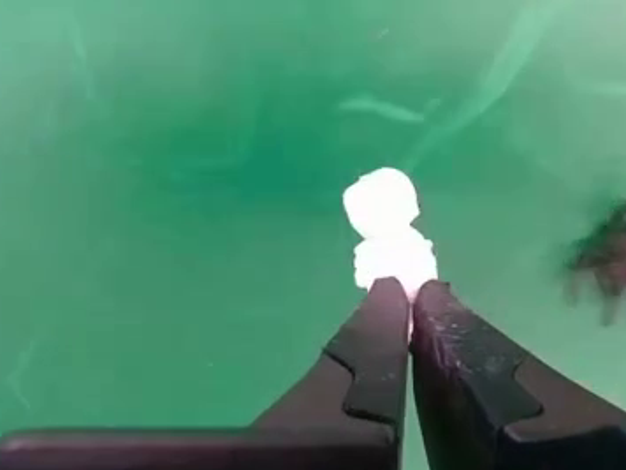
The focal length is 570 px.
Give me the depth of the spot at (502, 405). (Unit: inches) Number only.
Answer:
2.4
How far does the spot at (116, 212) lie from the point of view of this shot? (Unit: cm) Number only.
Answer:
12.8
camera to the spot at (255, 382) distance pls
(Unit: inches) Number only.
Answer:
5.7
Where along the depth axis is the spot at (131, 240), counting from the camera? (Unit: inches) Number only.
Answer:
5.1
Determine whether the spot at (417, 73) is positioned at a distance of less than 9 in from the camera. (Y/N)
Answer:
Y
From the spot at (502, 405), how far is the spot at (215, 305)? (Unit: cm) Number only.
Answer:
8.6
